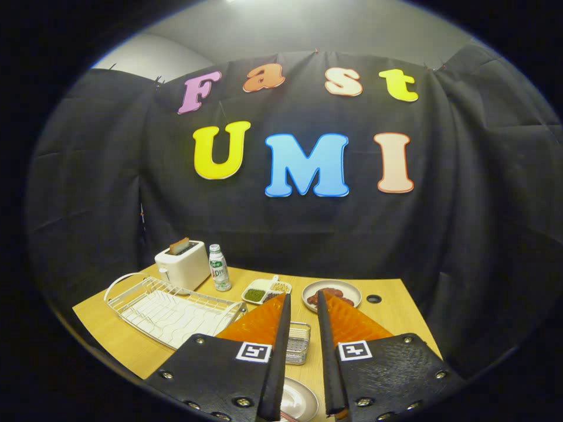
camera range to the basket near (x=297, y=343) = 34.5cm
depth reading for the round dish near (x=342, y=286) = 62.5cm
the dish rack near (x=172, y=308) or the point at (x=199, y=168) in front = The dish rack near (x=172, y=308)
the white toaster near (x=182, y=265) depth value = 56.5cm
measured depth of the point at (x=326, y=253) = 80.3cm
